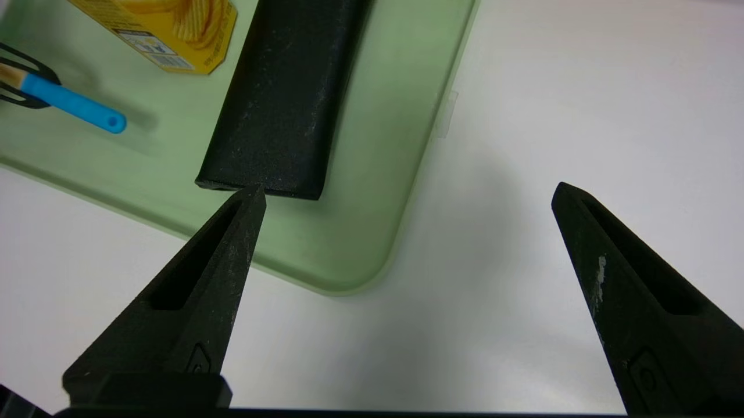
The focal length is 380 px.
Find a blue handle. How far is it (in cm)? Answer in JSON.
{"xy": [39, 87], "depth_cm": 24.1}
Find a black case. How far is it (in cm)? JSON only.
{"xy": [269, 146], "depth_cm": 20.9}
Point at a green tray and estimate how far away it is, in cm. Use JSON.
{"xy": [326, 241], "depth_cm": 22.9}
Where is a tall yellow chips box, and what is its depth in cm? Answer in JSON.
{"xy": [176, 31], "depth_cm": 22.9}
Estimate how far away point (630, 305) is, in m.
0.076
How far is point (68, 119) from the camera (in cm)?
29.1
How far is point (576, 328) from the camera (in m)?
0.193
